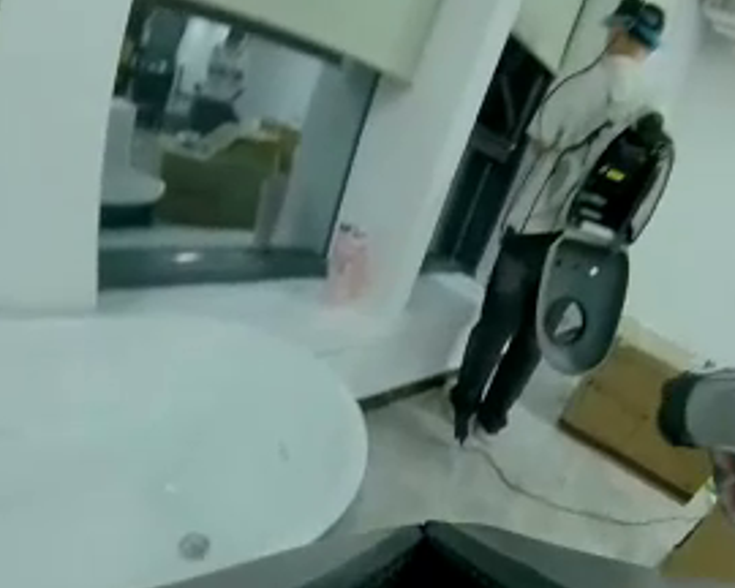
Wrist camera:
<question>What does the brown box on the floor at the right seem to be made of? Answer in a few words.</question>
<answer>Cardboard, by the look of it</answer>
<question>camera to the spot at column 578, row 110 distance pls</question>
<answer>Maybe 1.085 meters.</answer>
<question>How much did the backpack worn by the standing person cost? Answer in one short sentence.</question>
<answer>I can't tell the backpack's price from a photo.</answer>
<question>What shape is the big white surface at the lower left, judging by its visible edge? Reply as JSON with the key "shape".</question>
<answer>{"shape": "rounded"}</answer>
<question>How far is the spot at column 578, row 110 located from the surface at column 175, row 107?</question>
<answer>Just about 1.127 meters.</answer>
